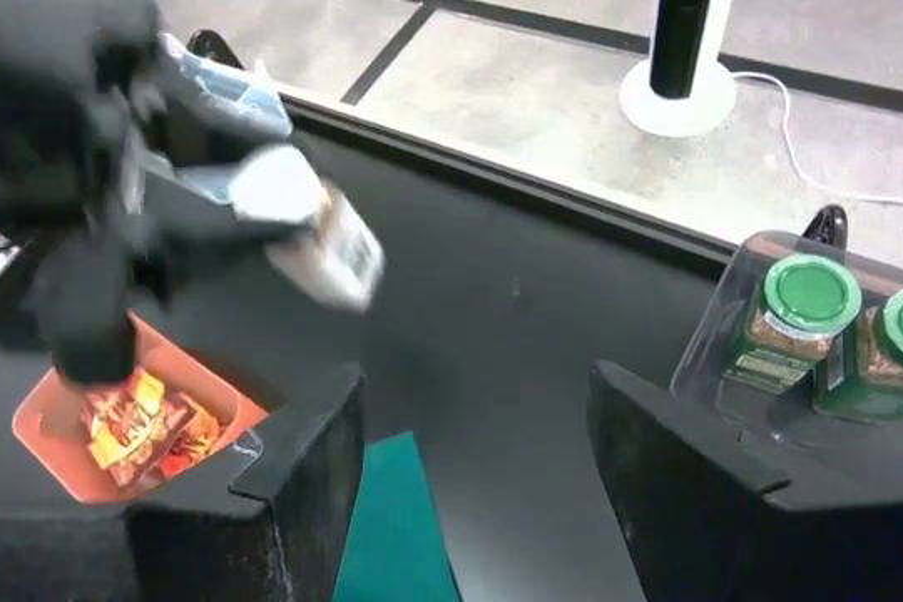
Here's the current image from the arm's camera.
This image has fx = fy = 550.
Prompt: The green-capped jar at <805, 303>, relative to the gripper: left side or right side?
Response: right

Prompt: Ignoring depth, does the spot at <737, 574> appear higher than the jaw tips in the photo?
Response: no

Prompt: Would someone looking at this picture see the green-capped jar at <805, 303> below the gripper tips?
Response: no

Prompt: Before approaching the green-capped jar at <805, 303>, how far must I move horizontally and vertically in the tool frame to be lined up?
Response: right 180 millimeters, down 45 millimeters

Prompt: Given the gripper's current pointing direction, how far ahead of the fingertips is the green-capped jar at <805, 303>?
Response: 166 millimeters

